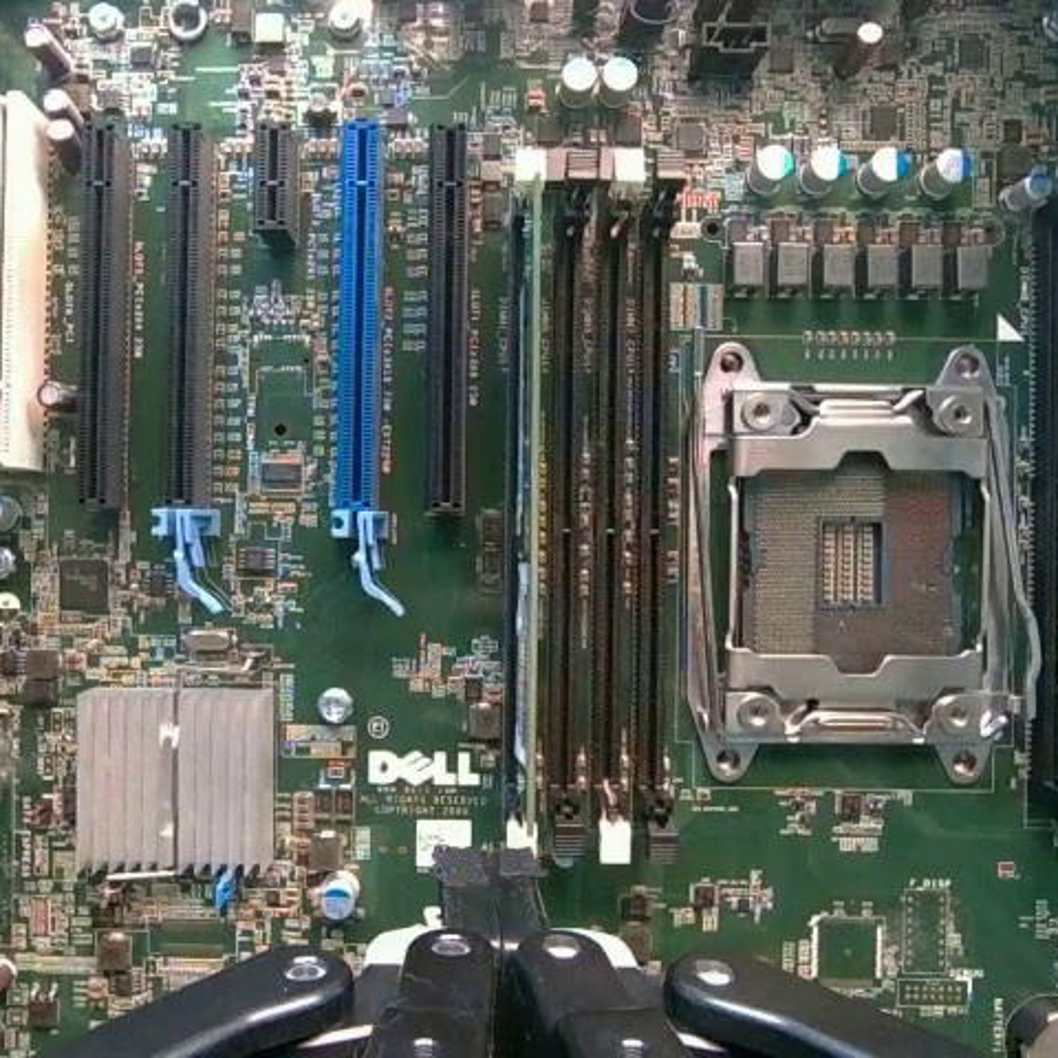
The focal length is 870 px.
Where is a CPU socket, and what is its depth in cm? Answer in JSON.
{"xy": [849, 560], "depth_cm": 20.5}
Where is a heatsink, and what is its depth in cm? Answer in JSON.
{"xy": [175, 774], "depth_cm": 20.2}
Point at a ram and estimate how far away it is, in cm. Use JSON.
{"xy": [523, 508], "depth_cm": 19.4}
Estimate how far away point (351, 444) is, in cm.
19.8
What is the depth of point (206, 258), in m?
0.204
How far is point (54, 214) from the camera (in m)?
0.210
